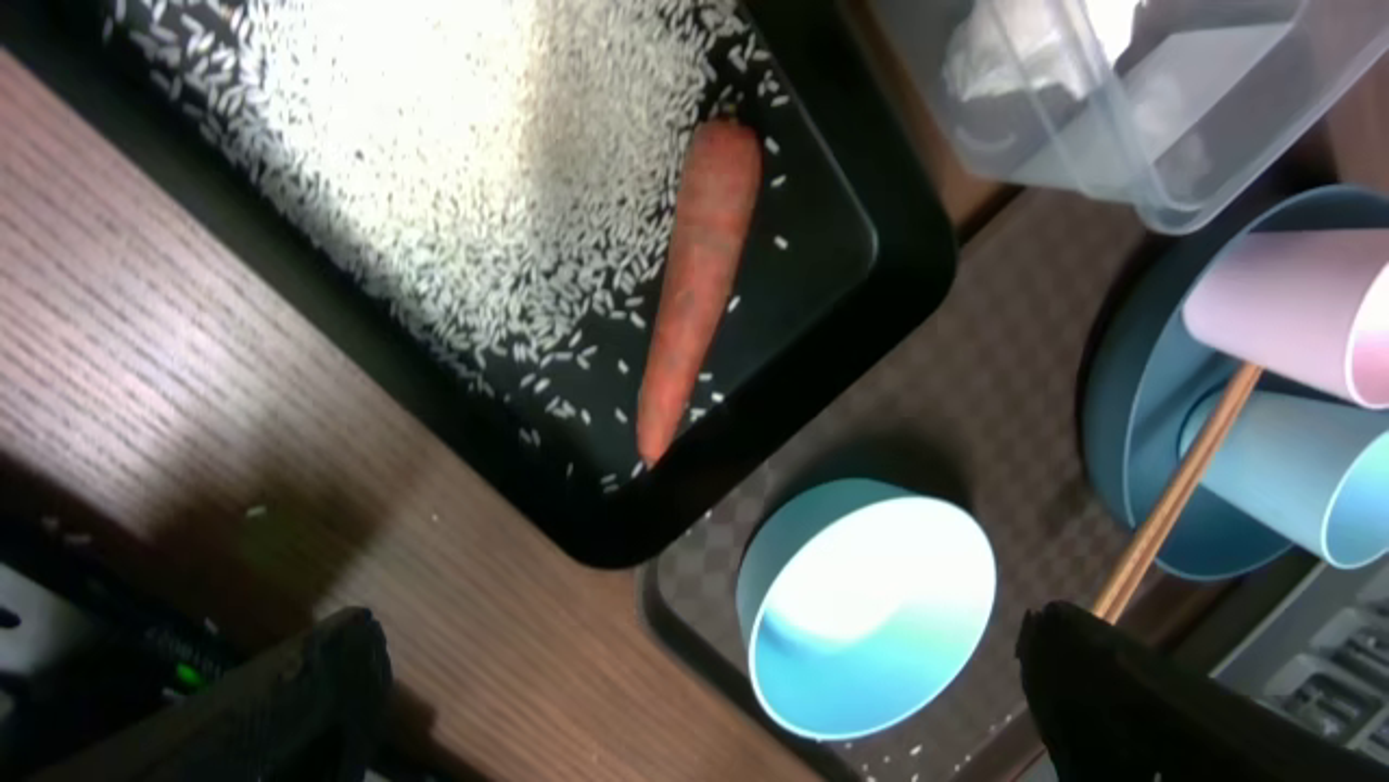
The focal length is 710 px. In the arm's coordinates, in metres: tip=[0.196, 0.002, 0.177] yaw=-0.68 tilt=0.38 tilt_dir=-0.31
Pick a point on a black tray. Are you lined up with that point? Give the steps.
Black tray: pixel (836, 294)
Where the gripper would land: (522, 332)
Offset right in the picture ≈ 0.130 m
Offset up in the picture ≈ 0.008 m
Picture right, in the arm's axes = (cos(yaw), sin(yaw)) = (cos(-0.68), sin(-0.68)) = (0.778, -0.629)
Picture up, in the arm's axes = (-sin(yaw), cos(yaw)) = (0.629, 0.778)
Move = offset right * picture right + offset up * picture up = 0.130 * (0.778, -0.629) + 0.008 * (0.629, 0.778) = (0.106, -0.076) m
Target = tip + move = (0.196, 0.002) + (0.106, -0.076) = (0.302, -0.074) m
Length of the move = sqrt(0.106^2 + (-0.076)^2) = 0.130 m
Lined up (within 0.02 m)? 0.130 >= 0.02, so no
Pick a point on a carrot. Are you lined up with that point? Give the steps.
Carrot: pixel (721, 177)
Where the gripper would land: (522, 332)
Offset right in the picture ≈ 0.067 m
Offset up in the picture ≈ 0.055 m
Picture right, in the arm's axes = (cos(yaw), sin(yaw)) = (cos(-0.68), sin(-0.68)) = (0.778, -0.629)
Picture up, in the arm's axes = (-sin(yaw), cos(yaw)) = (0.629, 0.778)
Move = offset right * picture right + offset up * picture up = 0.067 * (0.778, -0.629) + 0.055 * (0.629, 0.778) = (0.087, 0.001) m
Target = tip + move = (0.196, 0.002) + (0.087, 0.001) = (0.283, 0.003) m
Length of the move = sqrt(0.087^2 + 0.001^2) = 0.087 m
Lined up (within 0.02 m)? 0.087 >= 0.02, so no
